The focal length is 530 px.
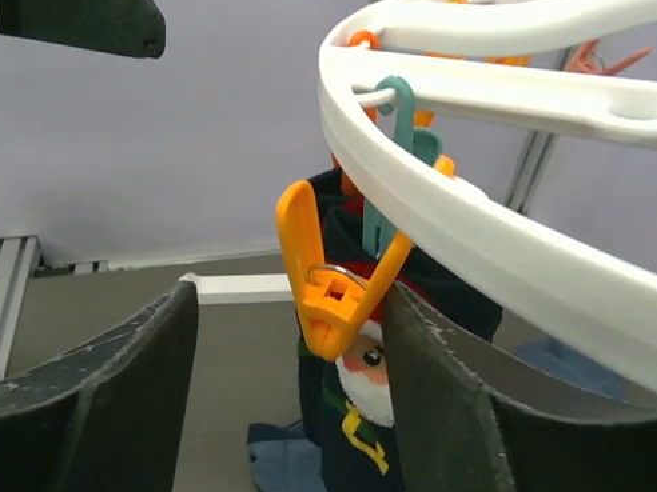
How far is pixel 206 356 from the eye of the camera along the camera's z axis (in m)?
0.572

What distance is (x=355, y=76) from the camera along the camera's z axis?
161 mm

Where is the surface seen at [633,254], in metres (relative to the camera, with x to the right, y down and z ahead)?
(0.384, 0.010, 0.674)

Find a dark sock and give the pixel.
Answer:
(377, 410)

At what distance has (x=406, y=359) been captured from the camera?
4.69 inches

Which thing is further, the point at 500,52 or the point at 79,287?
the point at 79,287

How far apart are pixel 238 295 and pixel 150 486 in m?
0.535

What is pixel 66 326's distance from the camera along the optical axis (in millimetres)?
581

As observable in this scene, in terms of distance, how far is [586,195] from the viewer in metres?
0.737

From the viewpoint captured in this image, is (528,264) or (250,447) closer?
(528,264)

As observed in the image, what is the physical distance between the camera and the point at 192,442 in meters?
0.498

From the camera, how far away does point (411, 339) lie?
4.53 inches

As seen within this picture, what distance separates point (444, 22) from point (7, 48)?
0.513 m

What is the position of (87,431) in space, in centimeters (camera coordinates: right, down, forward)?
(-3.2, 2.5, 6.9)

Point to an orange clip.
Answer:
[325,270]

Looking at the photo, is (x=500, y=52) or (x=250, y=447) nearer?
(x=500, y=52)

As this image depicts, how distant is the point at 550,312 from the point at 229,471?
17.62 inches

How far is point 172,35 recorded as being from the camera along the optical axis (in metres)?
0.562

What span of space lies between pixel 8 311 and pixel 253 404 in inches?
12.12
